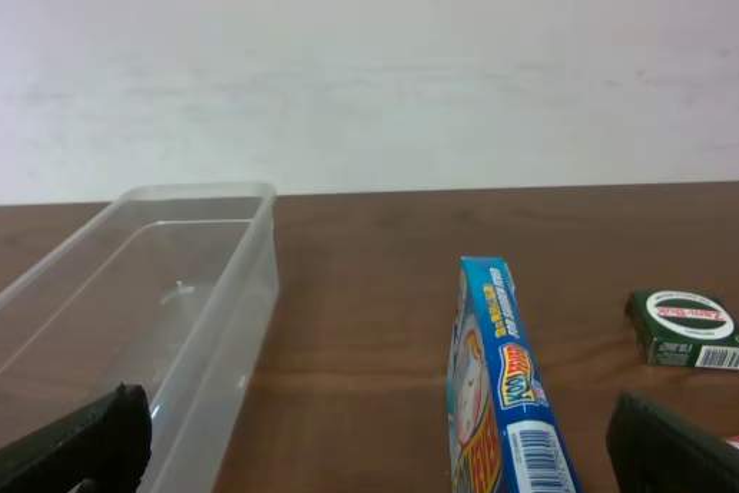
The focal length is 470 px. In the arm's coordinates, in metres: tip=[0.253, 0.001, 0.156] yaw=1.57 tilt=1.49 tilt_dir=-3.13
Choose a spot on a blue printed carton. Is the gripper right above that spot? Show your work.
Blue printed carton: at (514, 477)
Spot straight below the gripper: below the image
Gap right in the image ≈ 0.039 m
Gap up in the image ≈ 0.031 m
Image right, in the arm's axes = (cos(yaw), sin(yaw)) = (cos(1.57), sin(1.57)) = (0.001, 1.000)
Image up, in the arm's axes = (-sin(yaw), cos(yaw)) = (-1.000, 0.001)
Move = gap right × image right + gap up × image up = 0.039 × (0.001, 1.000) + 0.031 × (-1.000, 0.001) = (-0.031, 0.039) m
Target = tip + move = (0.253, 0.001) + (-0.031, 0.039) = (0.222, 0.040) m
Length of the move = √((-0.031)² + 0.039²) = 0.050 m
Lined up (within 0.02 m)? 0.050 ≥ 0.02, so no
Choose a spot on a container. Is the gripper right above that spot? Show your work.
Container: at (139, 308)
Spot straight below the gripper: below the image
Gap right in the image ≈ -0.212 m
Gap up in the image ≈ 0.247 m
Image right, in the arm's axes = (cos(yaw), sin(yaw)) = (cos(1.57), sin(1.57)) = (0.001, 1.000)
Image up, in the arm's axes = (-sin(yaw), cos(yaw)) = (-1.000, 0.001)
Move = gap right × image right + gap up × image up = -0.212 × (0.001, 1.000) + 0.247 × (-1.000, 0.001) = (-0.247, -0.212) m
Target = tip + move = (0.253, 0.001) + (-0.247, -0.212) = (0.006, -0.211) m
Length of the move = √((-0.247)² + (-0.212)²) = 0.326 m
Lined up (within 0.02 m)? 0.326 ≥ 0.02, so no
